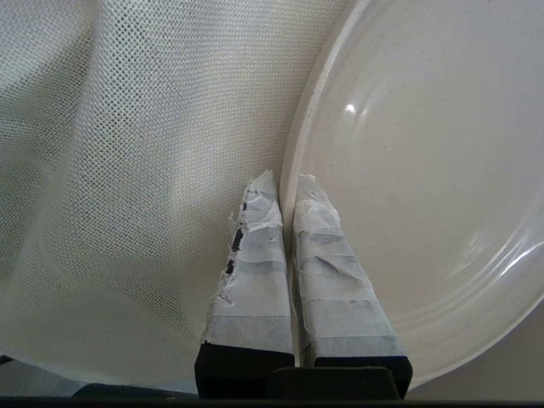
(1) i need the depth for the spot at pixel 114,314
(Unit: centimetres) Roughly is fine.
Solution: 13 cm
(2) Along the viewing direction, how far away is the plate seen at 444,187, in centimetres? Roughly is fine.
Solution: 20 cm
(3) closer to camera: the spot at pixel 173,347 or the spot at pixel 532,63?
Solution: the spot at pixel 173,347
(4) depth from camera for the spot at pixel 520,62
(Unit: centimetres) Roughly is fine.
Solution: 18 cm
